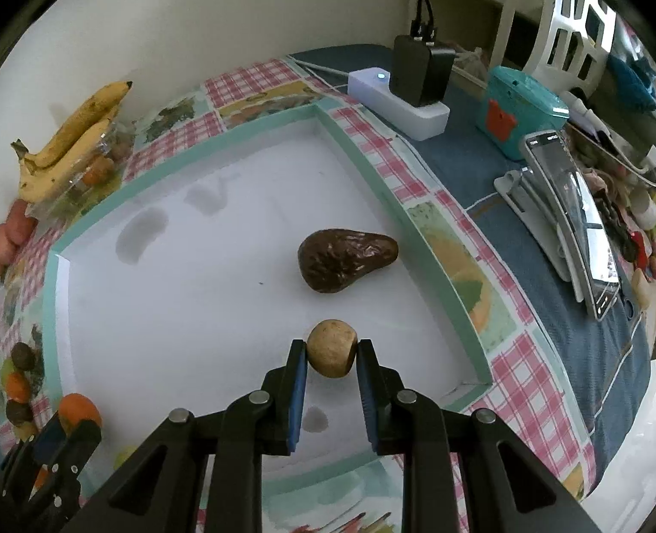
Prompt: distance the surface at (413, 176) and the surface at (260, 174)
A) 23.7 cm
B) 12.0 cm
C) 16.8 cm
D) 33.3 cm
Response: B)

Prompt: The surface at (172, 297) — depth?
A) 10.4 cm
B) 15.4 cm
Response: B)

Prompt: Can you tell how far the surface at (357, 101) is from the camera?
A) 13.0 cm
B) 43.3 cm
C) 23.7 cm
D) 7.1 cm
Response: C)

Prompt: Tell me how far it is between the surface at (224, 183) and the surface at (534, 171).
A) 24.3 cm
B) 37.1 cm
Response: A)

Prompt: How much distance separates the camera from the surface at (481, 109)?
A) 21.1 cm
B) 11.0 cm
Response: A)

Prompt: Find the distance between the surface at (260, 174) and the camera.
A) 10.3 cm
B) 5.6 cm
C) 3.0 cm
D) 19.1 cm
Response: D)

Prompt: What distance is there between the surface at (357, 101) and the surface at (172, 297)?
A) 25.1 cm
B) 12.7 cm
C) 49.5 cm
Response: A)

